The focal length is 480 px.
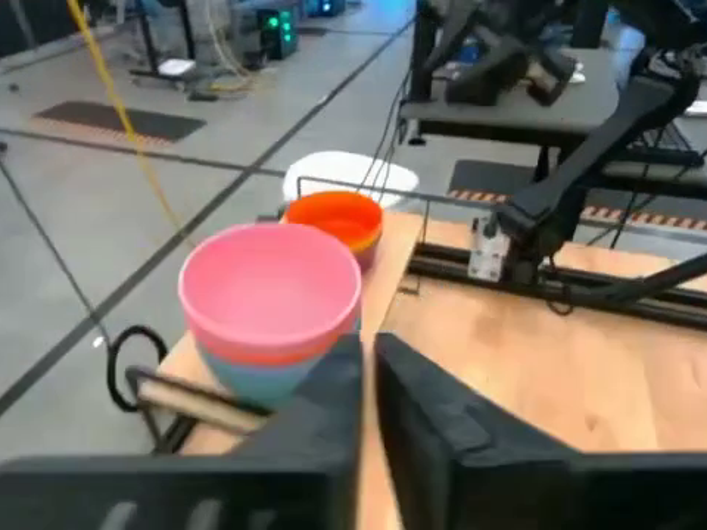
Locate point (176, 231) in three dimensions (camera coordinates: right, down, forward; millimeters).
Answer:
(-927, -173, 2444)

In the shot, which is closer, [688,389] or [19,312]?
[688,389]

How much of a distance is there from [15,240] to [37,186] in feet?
2.014

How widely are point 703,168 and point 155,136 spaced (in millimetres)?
3327

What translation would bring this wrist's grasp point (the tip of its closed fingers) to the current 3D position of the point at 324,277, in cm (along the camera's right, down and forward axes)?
(-3.2, -0.8, 33.5)

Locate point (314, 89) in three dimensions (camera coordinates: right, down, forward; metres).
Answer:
(-0.341, -1.513, 4.101)

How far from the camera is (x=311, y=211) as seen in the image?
61.9 cm

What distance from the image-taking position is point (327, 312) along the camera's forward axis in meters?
0.448

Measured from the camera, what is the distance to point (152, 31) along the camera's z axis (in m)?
4.307

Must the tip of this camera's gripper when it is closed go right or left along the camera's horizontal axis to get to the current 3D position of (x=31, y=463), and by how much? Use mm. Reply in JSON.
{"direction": "left", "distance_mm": 28}

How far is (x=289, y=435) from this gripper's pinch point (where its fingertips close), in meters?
0.052

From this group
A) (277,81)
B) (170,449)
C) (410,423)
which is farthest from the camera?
(277,81)

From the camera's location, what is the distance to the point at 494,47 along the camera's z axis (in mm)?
506

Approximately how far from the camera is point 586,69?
4.005 ft

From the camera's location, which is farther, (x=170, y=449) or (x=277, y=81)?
(x=277, y=81)

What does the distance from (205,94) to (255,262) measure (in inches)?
157.91

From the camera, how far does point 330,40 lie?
5253 millimetres

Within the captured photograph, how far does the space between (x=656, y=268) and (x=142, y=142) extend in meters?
3.322

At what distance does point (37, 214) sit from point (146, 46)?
2229 millimetres

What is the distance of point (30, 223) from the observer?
8.123ft

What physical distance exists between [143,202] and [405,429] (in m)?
2.889

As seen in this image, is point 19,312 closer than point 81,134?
Yes

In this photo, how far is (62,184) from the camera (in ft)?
9.231

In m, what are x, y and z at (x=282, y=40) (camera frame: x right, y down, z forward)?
(-0.712, -2.223, 4.696)

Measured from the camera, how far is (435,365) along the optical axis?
8.4 cm

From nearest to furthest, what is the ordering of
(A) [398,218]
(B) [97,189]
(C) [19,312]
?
1. (A) [398,218]
2. (C) [19,312]
3. (B) [97,189]

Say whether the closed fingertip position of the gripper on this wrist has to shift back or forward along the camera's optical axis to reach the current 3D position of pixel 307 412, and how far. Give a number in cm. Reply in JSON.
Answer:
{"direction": "back", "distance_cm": 4.4}
